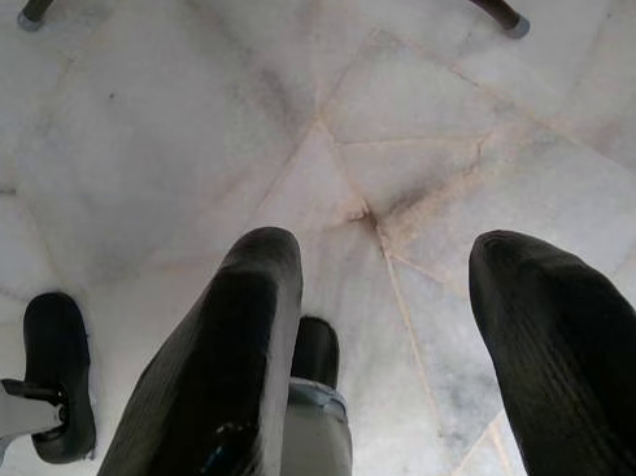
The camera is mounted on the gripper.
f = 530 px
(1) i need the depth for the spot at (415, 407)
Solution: 0.634 m
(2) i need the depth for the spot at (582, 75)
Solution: 0.672 m
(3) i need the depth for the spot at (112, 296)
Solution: 0.650 m
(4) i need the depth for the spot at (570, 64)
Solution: 0.673 m
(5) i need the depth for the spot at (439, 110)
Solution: 0.665 m
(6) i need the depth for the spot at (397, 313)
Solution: 0.643 m
